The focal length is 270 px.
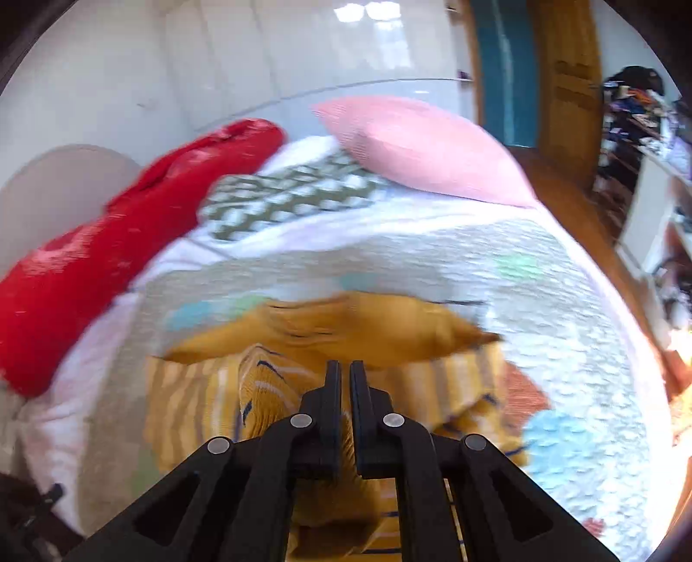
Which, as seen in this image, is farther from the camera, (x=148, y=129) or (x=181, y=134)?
(x=181, y=134)

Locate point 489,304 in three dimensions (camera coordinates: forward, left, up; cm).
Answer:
(29.3, -18.4, -0.9)

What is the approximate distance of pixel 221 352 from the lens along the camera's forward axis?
0.323 metres

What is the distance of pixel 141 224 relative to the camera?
52.1 cm

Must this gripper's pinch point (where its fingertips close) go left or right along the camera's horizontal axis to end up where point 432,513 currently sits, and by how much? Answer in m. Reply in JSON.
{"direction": "right", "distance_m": 0.019}

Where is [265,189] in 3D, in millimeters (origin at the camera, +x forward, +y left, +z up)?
(529, 164, 234)

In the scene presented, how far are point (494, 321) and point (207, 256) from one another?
1.739 feet

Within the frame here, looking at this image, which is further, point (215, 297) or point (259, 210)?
point (259, 210)

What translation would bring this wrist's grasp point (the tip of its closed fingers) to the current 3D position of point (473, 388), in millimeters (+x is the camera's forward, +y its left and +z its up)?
(75, -116, -44)

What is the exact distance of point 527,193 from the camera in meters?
0.435

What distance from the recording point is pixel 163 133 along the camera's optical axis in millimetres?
1427

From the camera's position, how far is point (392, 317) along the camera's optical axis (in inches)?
11.54

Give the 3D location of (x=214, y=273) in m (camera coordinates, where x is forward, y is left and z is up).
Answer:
(0.452, 0.233, 0.044)

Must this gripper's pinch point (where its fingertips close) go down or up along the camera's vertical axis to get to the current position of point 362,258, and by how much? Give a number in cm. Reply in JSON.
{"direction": "up", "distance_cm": 9.6}

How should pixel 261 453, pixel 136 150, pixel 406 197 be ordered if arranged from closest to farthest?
pixel 261 453 → pixel 406 197 → pixel 136 150

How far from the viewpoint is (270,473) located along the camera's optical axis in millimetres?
56

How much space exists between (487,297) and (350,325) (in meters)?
0.177

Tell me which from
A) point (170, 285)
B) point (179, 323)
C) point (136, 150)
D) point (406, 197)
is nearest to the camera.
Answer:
point (179, 323)

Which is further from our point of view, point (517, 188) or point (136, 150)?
point (136, 150)

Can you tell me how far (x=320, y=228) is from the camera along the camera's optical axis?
0.500 metres

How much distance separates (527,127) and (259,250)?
3152mm

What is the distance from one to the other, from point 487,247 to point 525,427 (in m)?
0.279

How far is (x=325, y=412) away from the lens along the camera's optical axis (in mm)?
86

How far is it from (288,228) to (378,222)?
0.184m

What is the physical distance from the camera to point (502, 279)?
0.317 m

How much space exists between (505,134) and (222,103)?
2.784 meters

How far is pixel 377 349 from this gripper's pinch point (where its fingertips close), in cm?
15.7
